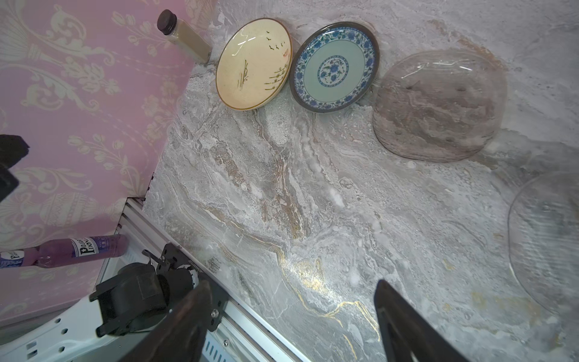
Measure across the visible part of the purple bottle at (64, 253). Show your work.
Real size ≈ 5.3 cm
Edge pixels: (62, 239), (66, 265)
Size in the image = √((66 - 62)² + (265 - 239)²) = 26 px
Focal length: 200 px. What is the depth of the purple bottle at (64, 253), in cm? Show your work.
Depth = focal length · real size / size in the image = 200 · 5.3 / 26 = 40.8 cm
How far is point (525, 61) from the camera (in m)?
0.251
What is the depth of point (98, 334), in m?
0.271
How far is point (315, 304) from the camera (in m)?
0.316
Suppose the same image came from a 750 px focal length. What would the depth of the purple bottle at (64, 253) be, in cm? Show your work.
Depth = focal length · real size / size in the image = 750 · 5.3 / 26 = 152.9 cm
